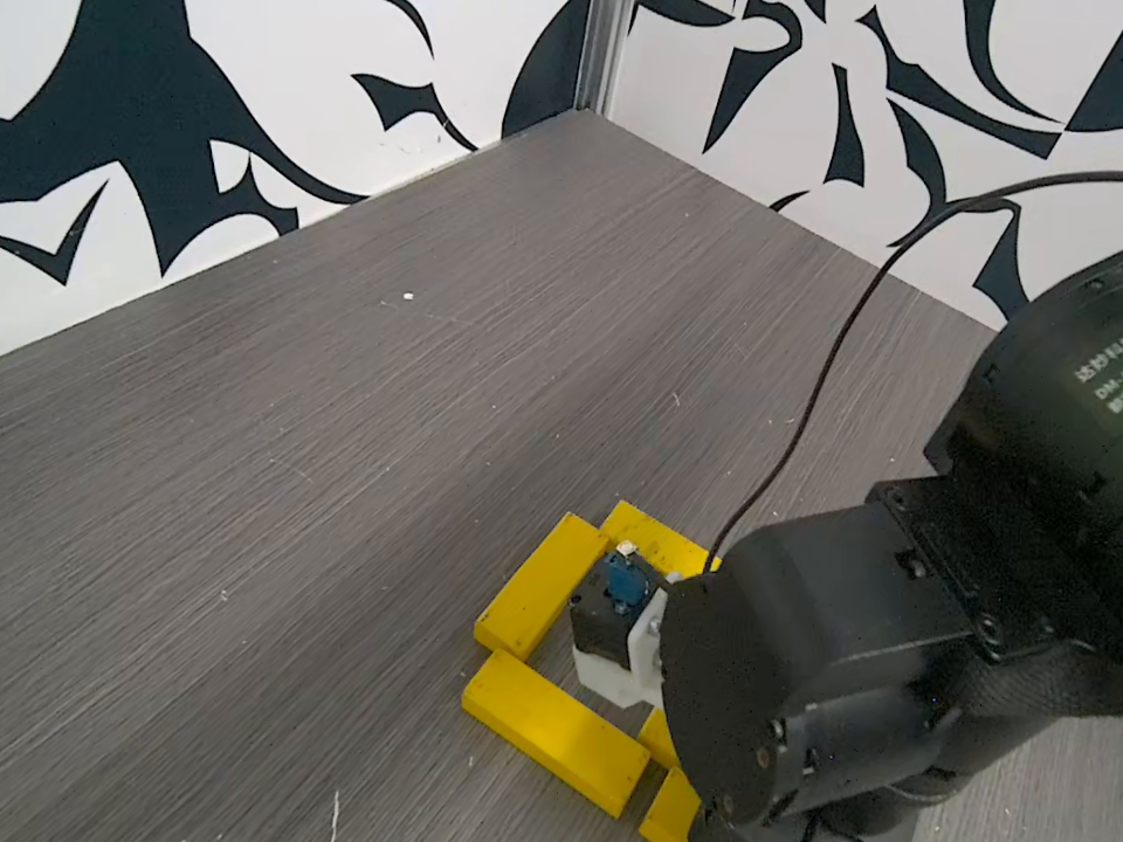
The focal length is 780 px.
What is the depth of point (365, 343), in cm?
54.4
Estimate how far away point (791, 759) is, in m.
0.176
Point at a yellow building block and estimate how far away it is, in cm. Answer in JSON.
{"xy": [515, 702], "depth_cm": 37.3}
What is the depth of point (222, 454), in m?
0.452
